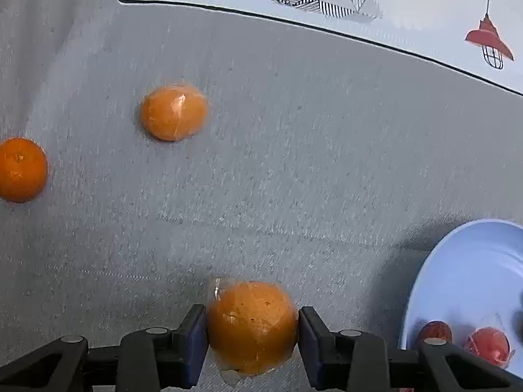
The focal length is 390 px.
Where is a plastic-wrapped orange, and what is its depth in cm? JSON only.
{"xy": [254, 323], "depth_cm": 13.1}
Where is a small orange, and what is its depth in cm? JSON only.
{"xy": [19, 160], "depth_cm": 18.9}
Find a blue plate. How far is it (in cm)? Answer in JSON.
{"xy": [480, 276], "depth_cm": 23.9}
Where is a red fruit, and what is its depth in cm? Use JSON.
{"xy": [486, 342], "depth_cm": 19.6}
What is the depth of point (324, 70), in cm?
30.0
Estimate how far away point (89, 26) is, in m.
0.263
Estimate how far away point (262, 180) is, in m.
0.243
